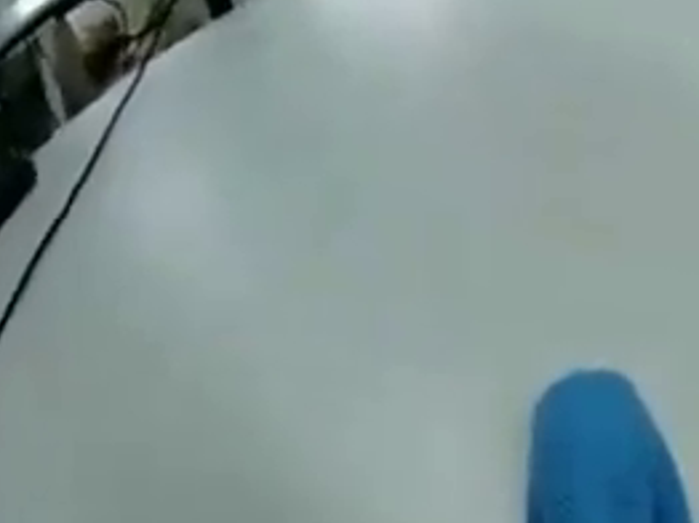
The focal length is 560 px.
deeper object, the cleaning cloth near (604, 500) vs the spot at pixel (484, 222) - The spot at pixel (484, 222).
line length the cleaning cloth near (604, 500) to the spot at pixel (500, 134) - 180 mm.
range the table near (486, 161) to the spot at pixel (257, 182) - 111 mm.
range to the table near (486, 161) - 233 mm.
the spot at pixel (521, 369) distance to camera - 162 mm.
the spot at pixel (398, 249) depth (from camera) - 212 mm.
